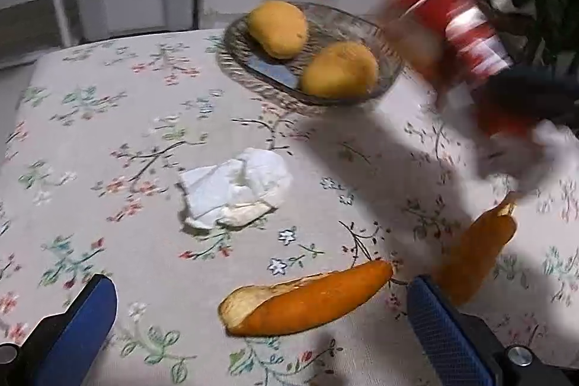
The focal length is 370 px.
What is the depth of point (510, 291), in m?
0.161
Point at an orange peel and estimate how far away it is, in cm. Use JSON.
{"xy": [309, 298], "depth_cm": 14.3}
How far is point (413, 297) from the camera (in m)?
0.105
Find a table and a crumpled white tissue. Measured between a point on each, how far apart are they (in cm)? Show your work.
Table: pixel (118, 123), depth ≈ 22.1 cm
Crumpled white tissue: pixel (234, 191), depth ≈ 18.7 cm
Difference in the image plane ≈ 8.8 cm
Depth difference = 22.1 − 18.7 = 3.4 cm
Straight-line distance = √(difference in the image plane² + depth difference²) = √(8.8² + 3.4²) = 9.4 cm
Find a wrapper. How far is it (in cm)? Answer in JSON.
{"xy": [451, 28], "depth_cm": 13.1}
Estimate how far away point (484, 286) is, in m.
0.164
